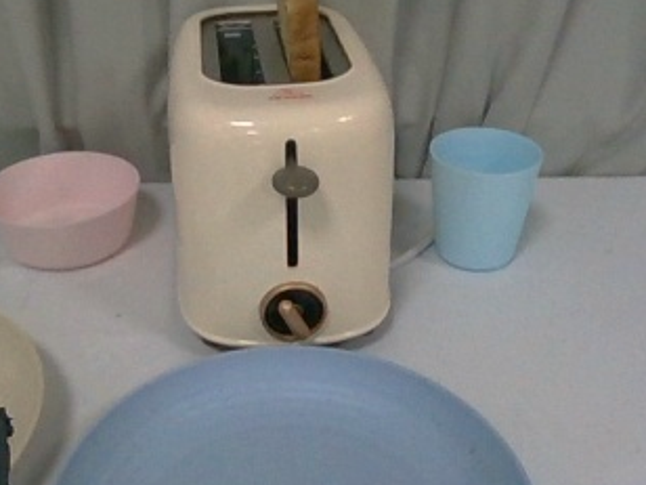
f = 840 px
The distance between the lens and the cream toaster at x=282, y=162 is 446 mm.
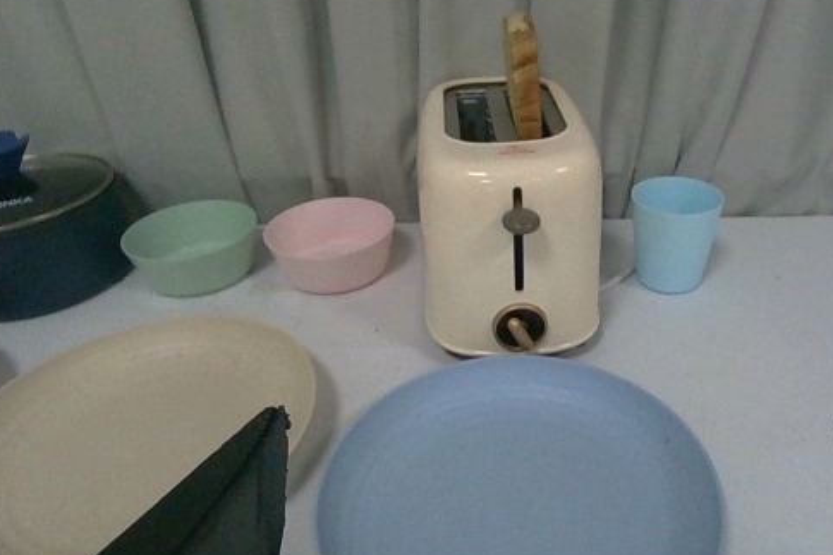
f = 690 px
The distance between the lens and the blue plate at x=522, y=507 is 399 mm.
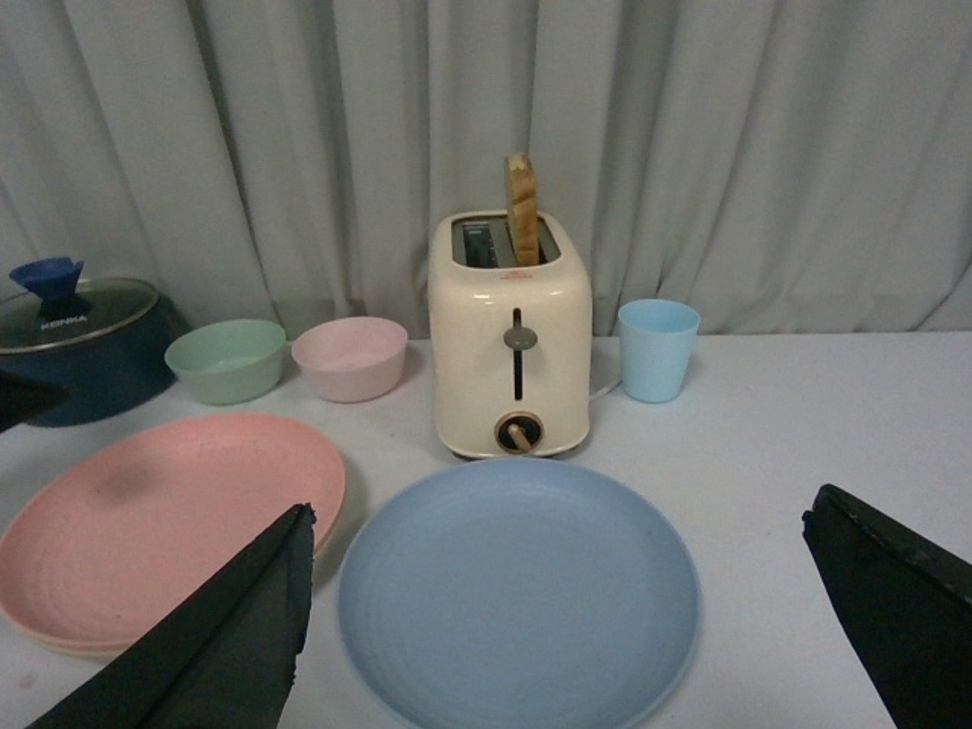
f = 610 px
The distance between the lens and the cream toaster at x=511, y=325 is 446 mm.
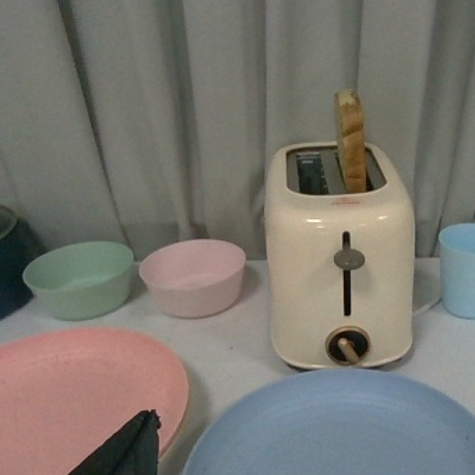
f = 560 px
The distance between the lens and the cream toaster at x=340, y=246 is 447 mm.
